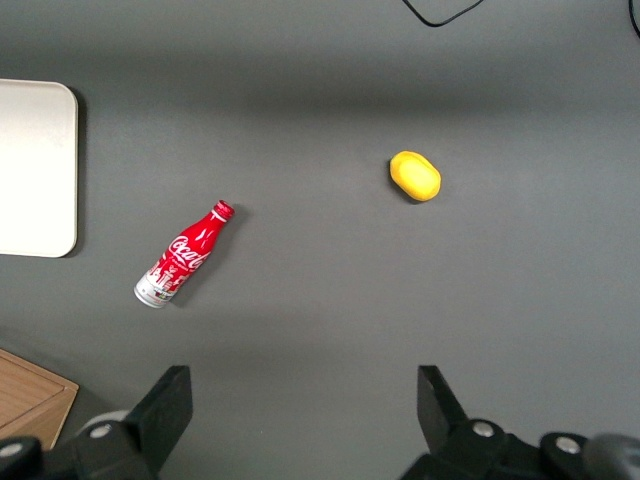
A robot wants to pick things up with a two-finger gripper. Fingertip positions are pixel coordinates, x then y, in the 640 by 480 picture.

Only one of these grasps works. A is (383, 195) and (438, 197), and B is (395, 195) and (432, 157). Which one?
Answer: B

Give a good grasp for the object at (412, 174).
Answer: [[397, 195], [429, 157]]

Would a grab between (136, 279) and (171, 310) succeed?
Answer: No

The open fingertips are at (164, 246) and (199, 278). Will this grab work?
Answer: Yes

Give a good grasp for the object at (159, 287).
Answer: [[171, 237], [206, 269]]

